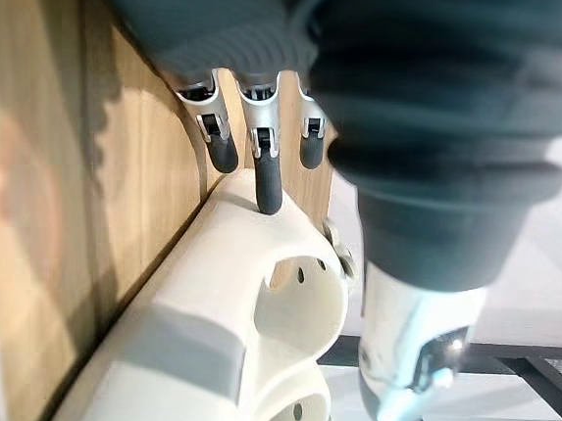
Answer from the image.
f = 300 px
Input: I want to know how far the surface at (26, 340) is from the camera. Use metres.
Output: 0.070
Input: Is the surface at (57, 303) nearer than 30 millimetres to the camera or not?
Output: nope
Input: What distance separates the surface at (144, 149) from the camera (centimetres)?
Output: 8.1
